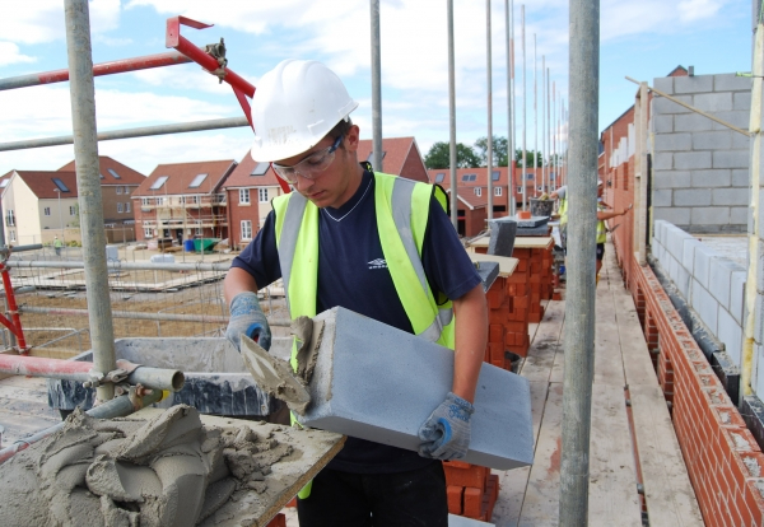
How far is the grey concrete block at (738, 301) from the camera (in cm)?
317.2
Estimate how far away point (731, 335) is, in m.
3.363
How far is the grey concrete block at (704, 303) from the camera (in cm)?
423.4
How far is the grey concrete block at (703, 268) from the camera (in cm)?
429.5
